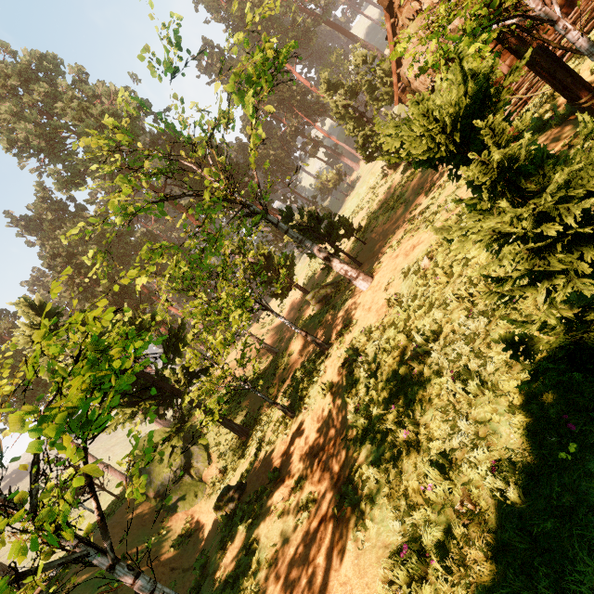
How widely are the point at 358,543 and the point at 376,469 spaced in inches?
48.2

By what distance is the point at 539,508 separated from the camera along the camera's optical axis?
3.13m

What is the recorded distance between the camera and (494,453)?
396 cm

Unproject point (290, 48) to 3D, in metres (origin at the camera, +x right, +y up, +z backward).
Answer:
(-0.21, 8.56, -10.24)

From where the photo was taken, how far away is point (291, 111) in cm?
5778

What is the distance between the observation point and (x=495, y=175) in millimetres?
1797

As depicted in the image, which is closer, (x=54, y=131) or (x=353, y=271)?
(x=353, y=271)

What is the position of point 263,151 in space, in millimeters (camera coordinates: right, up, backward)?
(-6370, 27311, -55844)

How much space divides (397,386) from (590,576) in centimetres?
509

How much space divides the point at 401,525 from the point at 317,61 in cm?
8854

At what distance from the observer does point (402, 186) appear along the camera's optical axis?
21656 millimetres

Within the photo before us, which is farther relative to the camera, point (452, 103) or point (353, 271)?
point (353, 271)

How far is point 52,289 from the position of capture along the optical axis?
3.67m

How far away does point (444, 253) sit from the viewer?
29.3 ft

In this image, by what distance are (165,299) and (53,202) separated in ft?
154

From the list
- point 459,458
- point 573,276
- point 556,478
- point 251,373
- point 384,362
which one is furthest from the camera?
point 251,373

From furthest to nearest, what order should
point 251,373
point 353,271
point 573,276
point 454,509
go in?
point 251,373 > point 353,271 > point 454,509 > point 573,276

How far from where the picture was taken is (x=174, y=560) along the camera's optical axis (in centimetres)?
1404

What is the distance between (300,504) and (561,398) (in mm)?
6994

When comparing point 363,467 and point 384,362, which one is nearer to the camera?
point 363,467

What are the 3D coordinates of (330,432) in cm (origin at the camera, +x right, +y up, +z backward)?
(108, -431, -948)

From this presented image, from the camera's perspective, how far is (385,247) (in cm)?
1698

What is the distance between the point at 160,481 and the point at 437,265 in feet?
63.5
